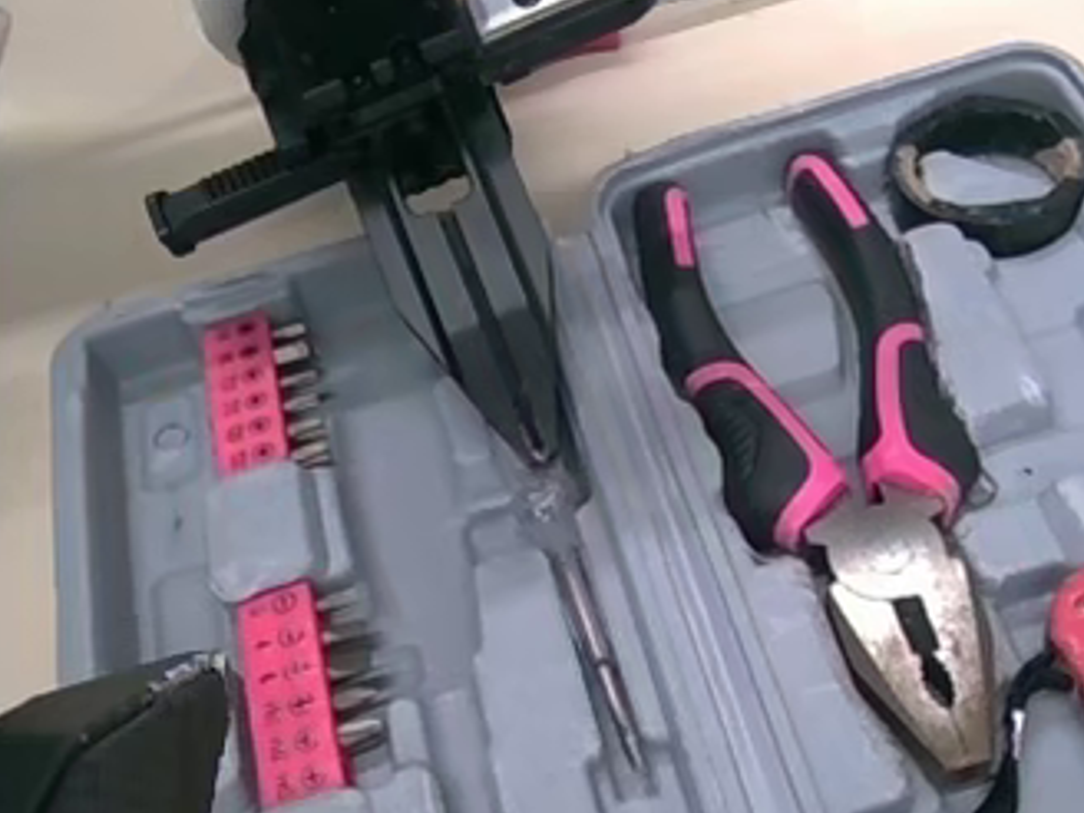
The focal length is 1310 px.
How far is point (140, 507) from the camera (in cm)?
28.0
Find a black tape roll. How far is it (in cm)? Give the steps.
Location: (979, 123)
Edge pixels: (895, 145), (1082, 199)
Span in the image = √((1082 - 895)² + (199 - 145)²) = 195 px
Physical span ≈ 4.3 cm
Distance = focal length · physical span / span in the image = 1310 · 4.3 / 195 = 28.9 cm
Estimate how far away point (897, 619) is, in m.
0.233
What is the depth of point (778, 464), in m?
0.250
